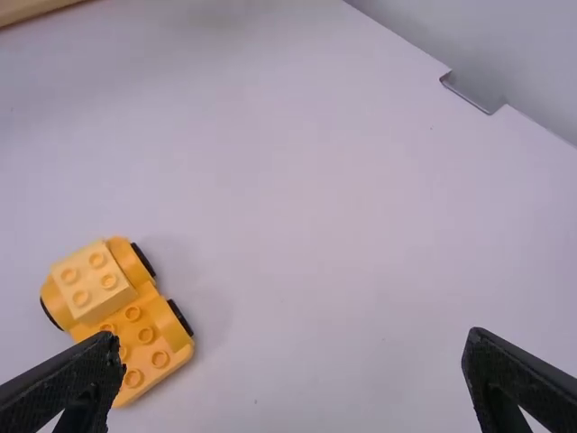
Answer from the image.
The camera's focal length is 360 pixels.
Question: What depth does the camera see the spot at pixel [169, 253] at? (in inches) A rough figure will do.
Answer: 10

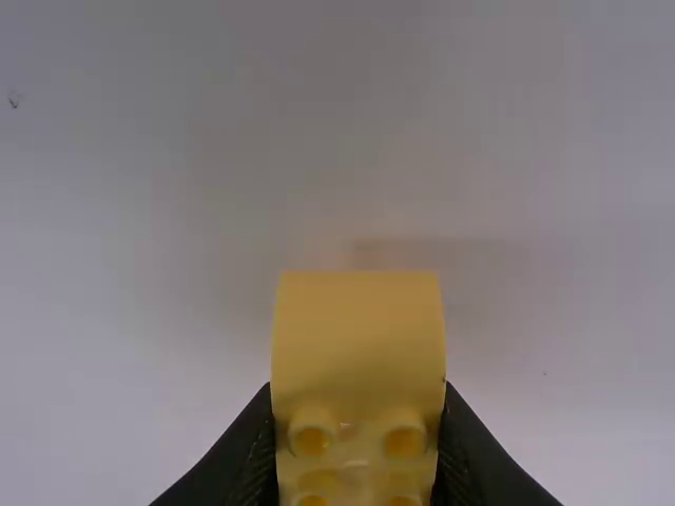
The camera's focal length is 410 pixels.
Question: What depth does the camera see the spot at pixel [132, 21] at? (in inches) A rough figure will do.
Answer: 3

